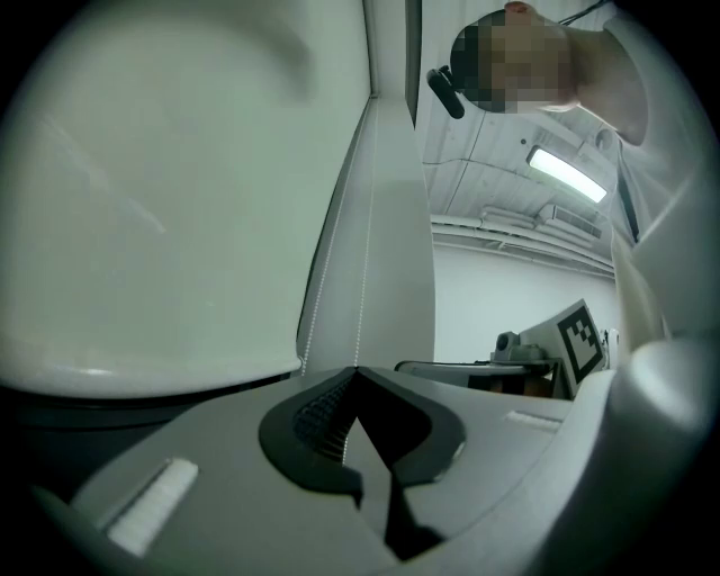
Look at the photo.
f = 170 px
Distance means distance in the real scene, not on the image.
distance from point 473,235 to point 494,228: 0.8 ft
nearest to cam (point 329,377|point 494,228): point 329,377
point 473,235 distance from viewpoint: 5.6 ft
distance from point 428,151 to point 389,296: 5.7 ft
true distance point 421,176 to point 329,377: 1.6 ft
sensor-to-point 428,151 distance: 4.2 ft
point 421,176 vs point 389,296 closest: point 389,296
